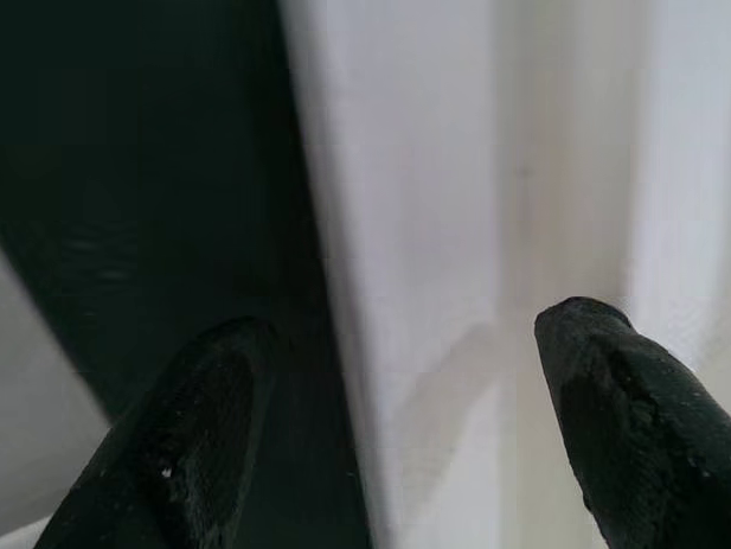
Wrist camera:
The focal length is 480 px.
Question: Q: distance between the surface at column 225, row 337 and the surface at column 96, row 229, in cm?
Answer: 3.3 centimeters

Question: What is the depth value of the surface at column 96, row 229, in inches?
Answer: 3.6 inches

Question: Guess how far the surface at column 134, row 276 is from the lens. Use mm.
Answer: 99 millimeters

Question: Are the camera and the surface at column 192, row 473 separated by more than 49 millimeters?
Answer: yes

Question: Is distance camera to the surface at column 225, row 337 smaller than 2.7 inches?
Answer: no

